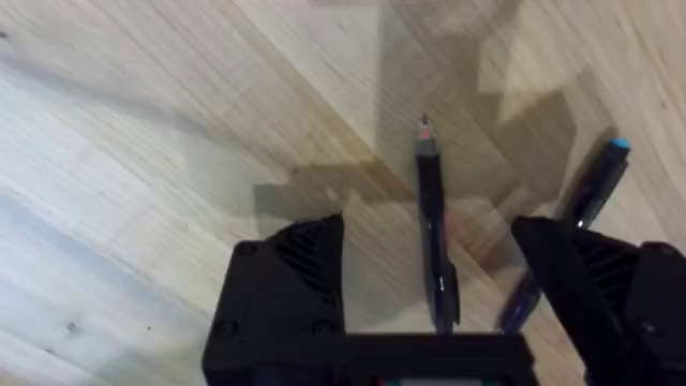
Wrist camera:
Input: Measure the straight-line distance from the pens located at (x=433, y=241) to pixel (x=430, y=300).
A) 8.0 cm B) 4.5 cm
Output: B
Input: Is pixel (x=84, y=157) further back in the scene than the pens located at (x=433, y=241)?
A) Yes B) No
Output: B
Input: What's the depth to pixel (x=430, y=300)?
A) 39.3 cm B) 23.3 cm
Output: B
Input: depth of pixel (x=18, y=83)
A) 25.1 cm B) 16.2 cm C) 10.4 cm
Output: B
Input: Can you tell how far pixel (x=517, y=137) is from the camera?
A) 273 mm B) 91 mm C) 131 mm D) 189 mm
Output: D
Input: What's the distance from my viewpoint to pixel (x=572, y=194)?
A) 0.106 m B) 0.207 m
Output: B
